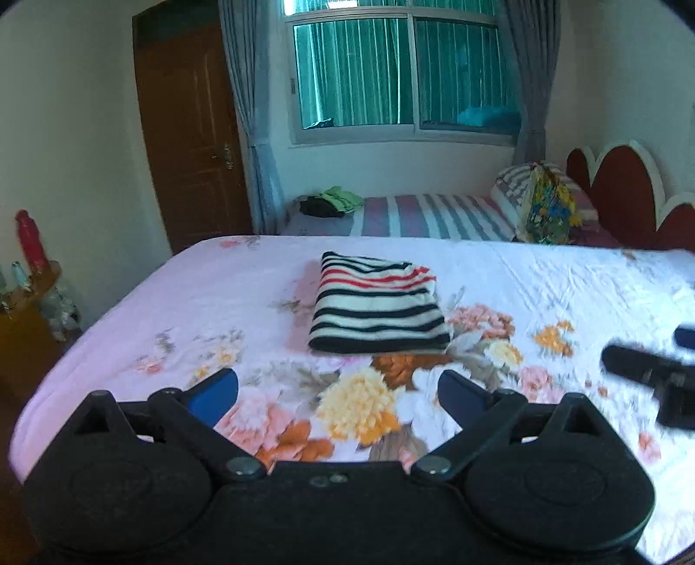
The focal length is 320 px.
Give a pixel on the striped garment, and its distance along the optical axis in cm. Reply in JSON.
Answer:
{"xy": [377, 304], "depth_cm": 53.1}

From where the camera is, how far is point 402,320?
504 millimetres

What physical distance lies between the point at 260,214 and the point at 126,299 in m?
1.582

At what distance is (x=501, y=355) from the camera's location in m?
0.465

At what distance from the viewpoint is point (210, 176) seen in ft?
7.161

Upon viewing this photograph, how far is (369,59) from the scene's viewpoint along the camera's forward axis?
1.730 meters

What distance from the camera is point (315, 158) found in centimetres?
203.3

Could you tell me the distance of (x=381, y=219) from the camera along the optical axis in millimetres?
1717

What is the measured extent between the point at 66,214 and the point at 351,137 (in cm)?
201.2

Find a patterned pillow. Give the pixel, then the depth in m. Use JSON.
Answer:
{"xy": [548, 209], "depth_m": 1.341}

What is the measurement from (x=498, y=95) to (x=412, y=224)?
1228 millimetres

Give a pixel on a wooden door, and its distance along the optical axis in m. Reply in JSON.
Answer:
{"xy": [191, 131], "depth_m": 2.016}

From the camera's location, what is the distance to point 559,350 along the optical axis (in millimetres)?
451

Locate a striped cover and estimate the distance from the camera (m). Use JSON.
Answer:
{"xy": [426, 215], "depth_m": 1.734}

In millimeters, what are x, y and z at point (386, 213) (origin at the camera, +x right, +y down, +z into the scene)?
(282, -462, 1794)

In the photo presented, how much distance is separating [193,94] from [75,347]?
85.07 inches

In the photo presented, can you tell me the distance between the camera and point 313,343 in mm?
483

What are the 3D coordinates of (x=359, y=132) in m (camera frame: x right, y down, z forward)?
(0.146, -1.078, 1.954)

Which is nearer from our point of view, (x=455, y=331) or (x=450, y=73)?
(x=455, y=331)

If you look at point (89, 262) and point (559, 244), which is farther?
point (89, 262)

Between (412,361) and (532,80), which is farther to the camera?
(532,80)

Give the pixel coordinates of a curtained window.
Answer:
(400, 74)
